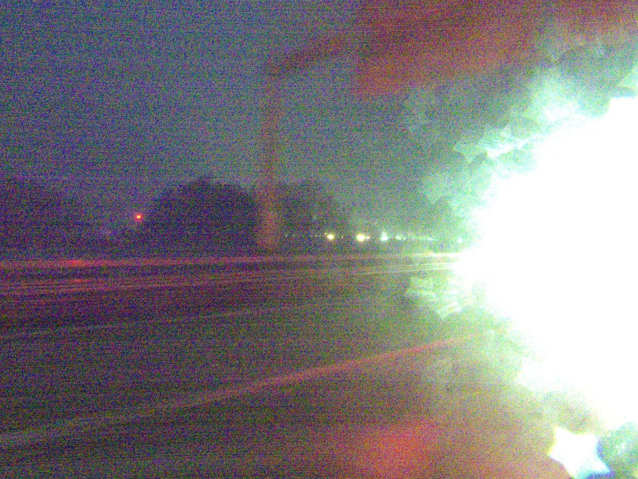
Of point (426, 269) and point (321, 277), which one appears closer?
point (321, 277)

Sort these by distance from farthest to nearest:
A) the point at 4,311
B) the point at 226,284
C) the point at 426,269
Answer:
the point at 426,269, the point at 226,284, the point at 4,311

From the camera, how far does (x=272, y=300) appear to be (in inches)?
457

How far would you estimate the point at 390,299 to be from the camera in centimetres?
1135

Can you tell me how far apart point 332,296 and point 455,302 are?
3869 mm

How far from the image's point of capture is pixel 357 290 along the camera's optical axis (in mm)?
13884

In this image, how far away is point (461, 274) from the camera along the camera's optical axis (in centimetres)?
1878

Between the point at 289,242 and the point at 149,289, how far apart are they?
13.9 ft

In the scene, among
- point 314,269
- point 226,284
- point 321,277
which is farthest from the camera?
point 321,277

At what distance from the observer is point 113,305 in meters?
9.01

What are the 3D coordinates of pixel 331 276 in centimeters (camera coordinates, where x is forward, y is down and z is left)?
(1421, 122, -39)

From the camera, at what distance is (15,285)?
26.2 feet

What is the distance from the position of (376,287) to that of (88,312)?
9.02 meters

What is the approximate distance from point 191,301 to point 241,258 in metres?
2.01

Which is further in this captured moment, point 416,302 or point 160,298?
point 416,302

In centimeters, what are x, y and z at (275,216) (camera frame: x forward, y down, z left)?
(1350, -74, 145)

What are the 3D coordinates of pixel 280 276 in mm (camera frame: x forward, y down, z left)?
(12099, 1053, 1136)

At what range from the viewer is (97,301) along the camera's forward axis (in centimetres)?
917

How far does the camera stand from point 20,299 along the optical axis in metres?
8.29

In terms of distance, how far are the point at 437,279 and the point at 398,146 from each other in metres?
15.6

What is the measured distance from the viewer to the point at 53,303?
866cm

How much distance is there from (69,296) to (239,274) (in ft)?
13.9
